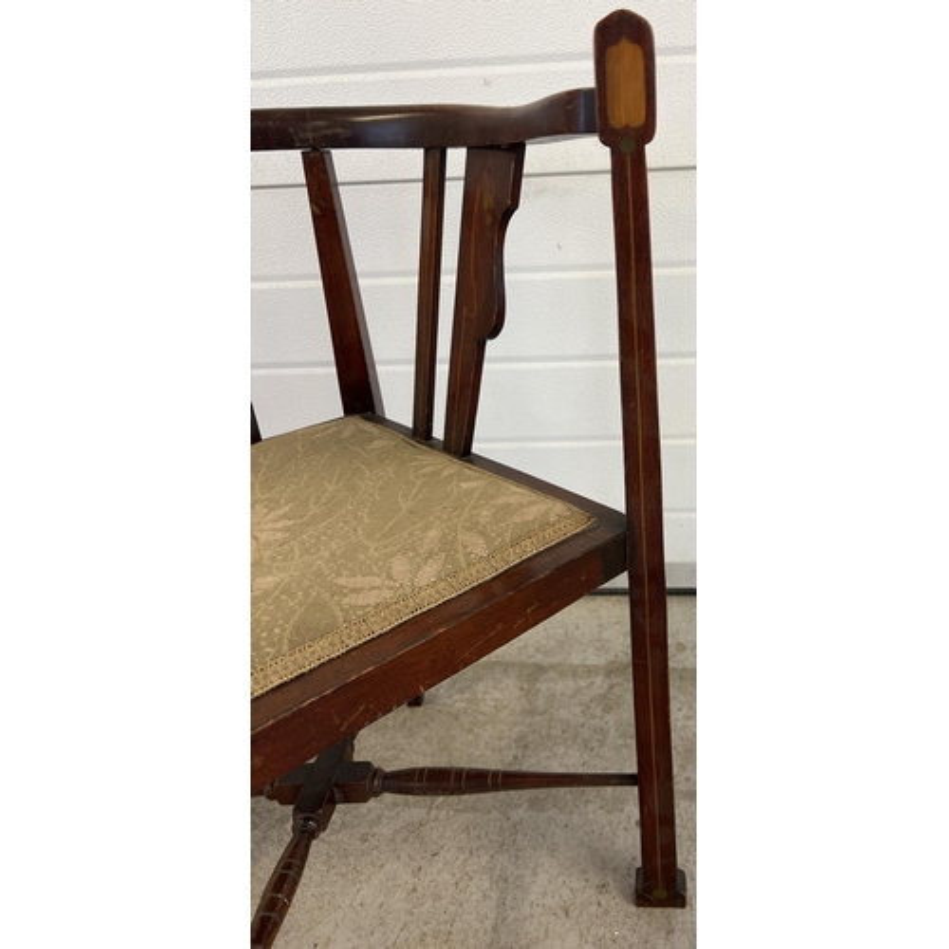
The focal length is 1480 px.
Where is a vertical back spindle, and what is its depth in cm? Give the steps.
Position in the image: (479, 281)
Endpoints: (456, 452), (498, 148)
Span in pixels = sqrt((498 - 456)^2 + (452 - 148)^2) = 307 px
Physical span: about 26.3 cm
Distance = focal length * physical span / span in pixels = 1480 * 26.3 / 307 = 126.8 cm
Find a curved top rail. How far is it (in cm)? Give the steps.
Position in the image: (422, 124)
Endpoints: (251, 131), (593, 116)
Span in pixels = sqrt((593 - 251)^2 + (131 - 116)^2) = 342 px
Physical span: about 30.2 cm
Distance = focal length * physical span / span in pixels = 1480 * 30.2 / 342 = 130.7 cm
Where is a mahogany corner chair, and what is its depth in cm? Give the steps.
Position in the image: (441, 511)
Endpoints: (266, 944), (608, 18)
Span in pixels = sqrt((608 - 266)^2 + (944 - 18)^2) = 987 px
Physical span: about 80.9 cm
Distance = focal length * physical span / span in pixels = 1480 * 80.9 / 987 = 121.3 cm
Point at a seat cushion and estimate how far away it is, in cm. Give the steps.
Position in the image: (372, 538)
Endpoints: (255, 576), (581, 511)
Span in pixels = sqrt((581 - 255)^2 + (576 - 511)^2) = 332 px
Physical span: about 27.1 cm
Distance = focal length * physical span / span in pixels = 1480 * 27.1 / 332 = 120.8 cm
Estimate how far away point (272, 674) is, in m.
1.06
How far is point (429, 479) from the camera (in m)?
1.29
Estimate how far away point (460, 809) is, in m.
1.54
